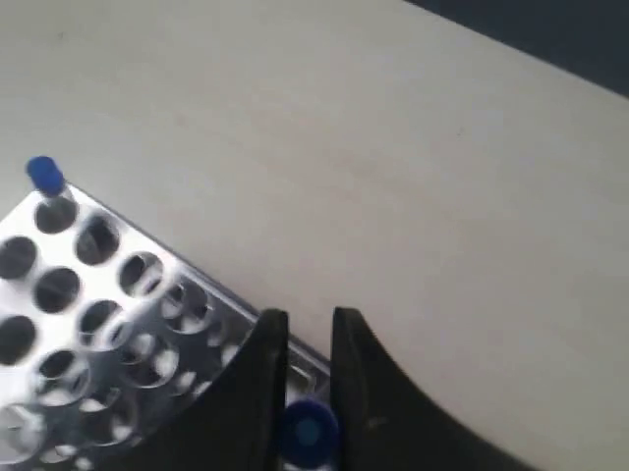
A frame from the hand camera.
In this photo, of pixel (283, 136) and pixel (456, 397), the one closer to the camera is pixel (456, 397).
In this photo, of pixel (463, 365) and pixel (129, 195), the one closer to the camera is pixel (463, 365).
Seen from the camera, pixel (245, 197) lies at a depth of 13.1 in.
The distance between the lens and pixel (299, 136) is 13.9 in.
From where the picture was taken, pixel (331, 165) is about 13.5 in away.
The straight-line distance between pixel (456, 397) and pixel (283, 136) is 8.1 in.
